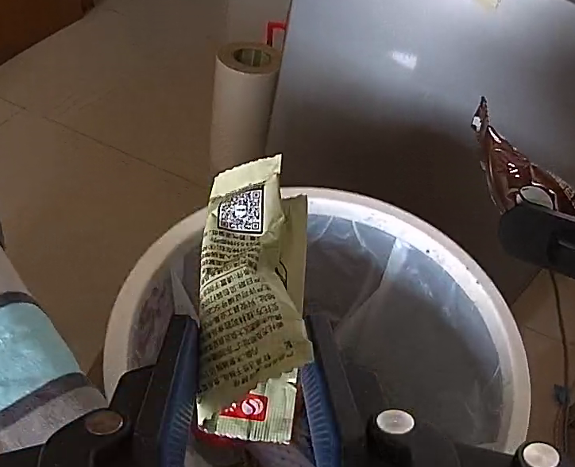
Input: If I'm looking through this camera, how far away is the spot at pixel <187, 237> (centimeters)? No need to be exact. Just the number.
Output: 29
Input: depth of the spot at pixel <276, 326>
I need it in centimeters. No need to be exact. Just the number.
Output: 11
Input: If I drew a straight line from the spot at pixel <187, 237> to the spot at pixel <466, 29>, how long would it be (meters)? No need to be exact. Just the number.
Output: 0.41
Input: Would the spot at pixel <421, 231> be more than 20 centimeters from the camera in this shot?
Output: Yes.
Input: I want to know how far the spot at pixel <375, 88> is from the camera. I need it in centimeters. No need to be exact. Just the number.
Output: 60
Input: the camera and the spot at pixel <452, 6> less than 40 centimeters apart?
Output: No.
